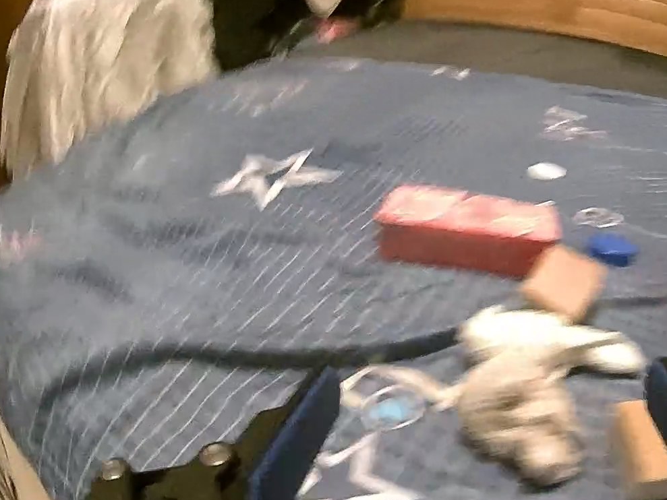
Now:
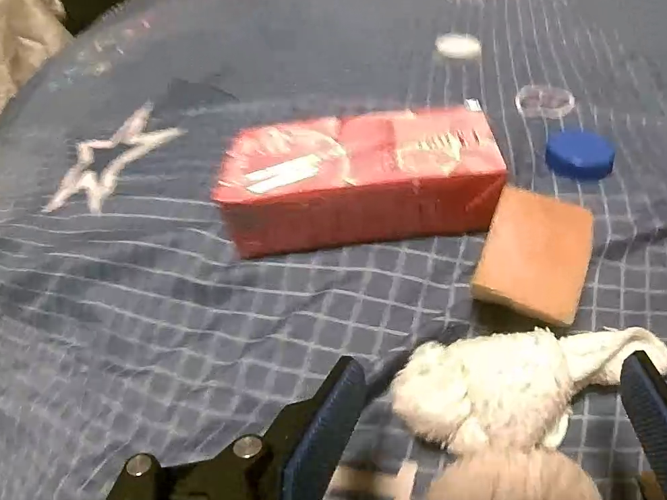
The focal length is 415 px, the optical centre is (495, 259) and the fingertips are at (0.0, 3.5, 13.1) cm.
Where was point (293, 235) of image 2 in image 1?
[418, 251]
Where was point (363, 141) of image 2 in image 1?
[472, 209]
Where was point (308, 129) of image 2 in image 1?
[438, 195]
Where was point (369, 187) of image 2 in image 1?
[470, 234]
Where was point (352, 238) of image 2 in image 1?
[453, 262]
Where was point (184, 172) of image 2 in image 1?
[338, 201]
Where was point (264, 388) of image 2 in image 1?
[374, 328]
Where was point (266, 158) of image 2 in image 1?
[410, 204]
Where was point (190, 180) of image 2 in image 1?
[343, 207]
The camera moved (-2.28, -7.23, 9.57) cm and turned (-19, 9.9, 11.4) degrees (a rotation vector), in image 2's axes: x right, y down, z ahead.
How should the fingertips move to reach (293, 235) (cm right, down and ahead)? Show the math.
Same point in image 1: (418, 251)
Lens distortion: large, but it mostly cancels out here
Corrected for the turn = (418, 251) rotated by (19, -9.9, -11.4) degrees = (319, 129)
Parallax in y = 129 - 235 = -106 px
Pixels from centre = 129 - 259 = -130 px
Depth = (focal length * move down - pixels from centre * move ahead) / parallax = (415 * (-7.23) - (-130) * 9.57) / (-106) = (-3000.45 - (-1244.1)) / (-106) = -1756.35 / (-106) = 16.6 cm
Right of the camera ~ -8.8 cm
Down from the camera ~ -1.0 cm
Offset = (right, down, depth) - fingertips = (-8.8, -1.0, 16.6) - (0.0, 3.5, 13.1) = (-8.8, -4.5, 3.5) cm
Between the fingers? no
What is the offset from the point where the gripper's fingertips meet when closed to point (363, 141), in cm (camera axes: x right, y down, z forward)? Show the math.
Same point in image 1: (472, 209)
Lens distortion: too large to triangulate
Estimated depth ~ 17.7 cm
Right of the camera ~ -6.0 cm
Down from the camera ~ -5.4 cm
Offset = (right, down, depth) - fingertips = (-6.0, -5.4, 17.7) - (0.0, 3.5, 13.1) = (-6.0, -8.9, 4.6) cm
Between the fingers? no
